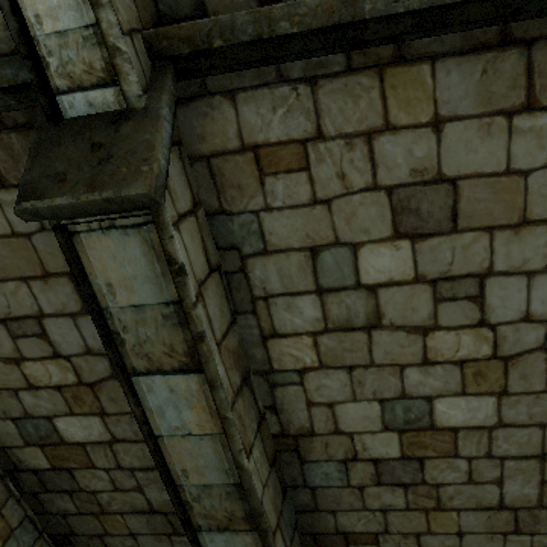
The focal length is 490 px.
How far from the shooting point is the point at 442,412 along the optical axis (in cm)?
401

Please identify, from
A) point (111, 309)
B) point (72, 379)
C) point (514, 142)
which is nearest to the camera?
point (514, 142)

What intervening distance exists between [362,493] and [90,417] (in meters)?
2.81

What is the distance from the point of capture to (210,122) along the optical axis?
3.47 metres

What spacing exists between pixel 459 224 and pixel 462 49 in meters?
1.08

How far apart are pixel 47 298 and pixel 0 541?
310 cm

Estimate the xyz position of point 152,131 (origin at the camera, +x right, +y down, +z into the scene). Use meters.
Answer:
(-0.67, -0.81, 3.06)

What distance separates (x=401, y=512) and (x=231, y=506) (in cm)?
185

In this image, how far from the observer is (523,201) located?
3.15 m

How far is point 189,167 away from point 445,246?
1.90 m

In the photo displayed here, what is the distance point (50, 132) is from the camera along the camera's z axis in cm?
331

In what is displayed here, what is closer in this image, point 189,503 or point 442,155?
point 442,155

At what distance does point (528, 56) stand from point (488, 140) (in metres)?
0.50

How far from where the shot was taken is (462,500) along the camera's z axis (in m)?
4.39

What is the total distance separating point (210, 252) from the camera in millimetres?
3759

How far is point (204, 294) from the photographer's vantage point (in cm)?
359

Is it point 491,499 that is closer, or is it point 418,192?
point 418,192

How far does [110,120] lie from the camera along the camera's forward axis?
320cm

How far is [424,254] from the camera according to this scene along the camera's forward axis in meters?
3.47

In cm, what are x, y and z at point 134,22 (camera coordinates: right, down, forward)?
(-78, -146, 318)

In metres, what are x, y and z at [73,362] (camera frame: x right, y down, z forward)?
(-1.79, 0.85, 4.72)

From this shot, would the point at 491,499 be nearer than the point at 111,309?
No

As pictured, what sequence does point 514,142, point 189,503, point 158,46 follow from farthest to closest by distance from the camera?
point 189,503, point 158,46, point 514,142
